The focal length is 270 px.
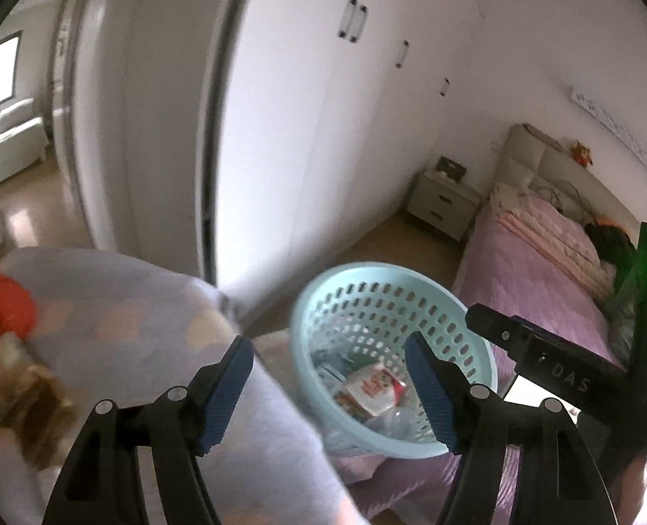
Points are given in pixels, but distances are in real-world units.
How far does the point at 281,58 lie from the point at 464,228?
5.835 feet

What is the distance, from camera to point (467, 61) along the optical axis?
1434mm

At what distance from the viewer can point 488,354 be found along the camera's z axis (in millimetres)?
290

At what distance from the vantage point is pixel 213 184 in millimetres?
496

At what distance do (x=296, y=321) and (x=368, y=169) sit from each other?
3.448ft

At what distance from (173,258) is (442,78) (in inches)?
66.20

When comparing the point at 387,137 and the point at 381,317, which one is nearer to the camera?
the point at 381,317

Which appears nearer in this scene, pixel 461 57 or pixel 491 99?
pixel 461 57

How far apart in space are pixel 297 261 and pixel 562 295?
46.15 inches

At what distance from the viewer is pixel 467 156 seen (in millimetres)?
1853

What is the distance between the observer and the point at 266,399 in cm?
17.1

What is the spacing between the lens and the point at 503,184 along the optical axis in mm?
1535

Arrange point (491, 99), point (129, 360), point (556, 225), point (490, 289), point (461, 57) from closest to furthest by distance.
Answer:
point (129, 360) < point (490, 289) < point (556, 225) < point (461, 57) < point (491, 99)

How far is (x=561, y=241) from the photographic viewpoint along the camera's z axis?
1098 mm

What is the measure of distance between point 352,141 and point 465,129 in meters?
1.457

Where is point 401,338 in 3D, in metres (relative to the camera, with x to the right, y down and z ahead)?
(0.124, 0.121, 0.410)

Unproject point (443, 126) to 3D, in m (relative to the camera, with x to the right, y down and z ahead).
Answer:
(0.945, -1.093, 1.840)

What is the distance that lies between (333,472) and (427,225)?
2098 mm

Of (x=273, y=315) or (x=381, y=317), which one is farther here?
(x=273, y=315)

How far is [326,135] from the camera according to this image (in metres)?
0.739

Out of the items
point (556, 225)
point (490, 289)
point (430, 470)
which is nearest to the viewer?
point (430, 470)

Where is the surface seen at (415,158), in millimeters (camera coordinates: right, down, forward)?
(623, -709, 1689)

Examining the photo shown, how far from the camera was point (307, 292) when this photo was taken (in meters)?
0.278
